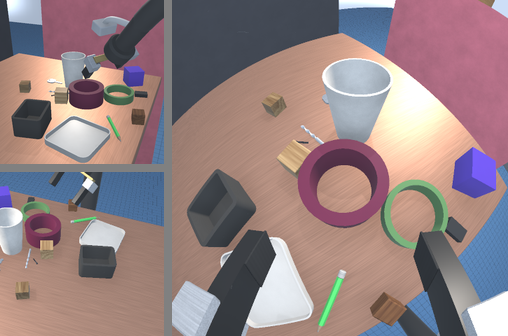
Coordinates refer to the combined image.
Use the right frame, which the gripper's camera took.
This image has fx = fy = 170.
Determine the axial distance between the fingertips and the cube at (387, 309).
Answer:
1.3 cm
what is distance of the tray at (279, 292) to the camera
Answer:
17.2 cm
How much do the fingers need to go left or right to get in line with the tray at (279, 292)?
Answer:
9.7 cm to the left
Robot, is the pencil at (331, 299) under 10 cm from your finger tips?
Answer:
No
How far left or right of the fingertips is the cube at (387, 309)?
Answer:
4.4 cm to the right
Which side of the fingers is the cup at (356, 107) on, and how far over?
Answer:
0.9 cm to the right
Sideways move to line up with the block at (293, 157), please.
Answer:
7.1 cm to the left
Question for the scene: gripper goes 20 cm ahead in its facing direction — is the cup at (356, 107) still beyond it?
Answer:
No
